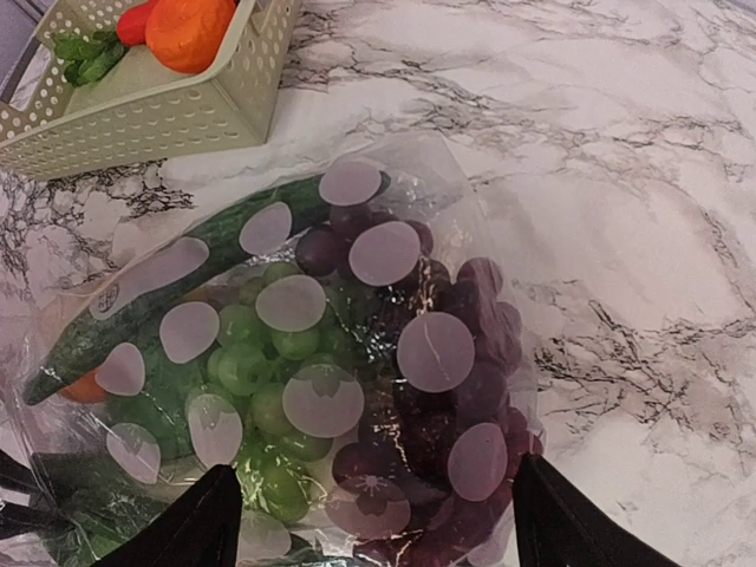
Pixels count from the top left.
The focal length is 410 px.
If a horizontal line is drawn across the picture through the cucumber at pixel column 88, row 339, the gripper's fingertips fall below it.
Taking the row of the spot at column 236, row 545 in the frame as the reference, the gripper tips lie above it.
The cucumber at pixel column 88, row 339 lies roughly 16.3 centimetres from the fingertips.
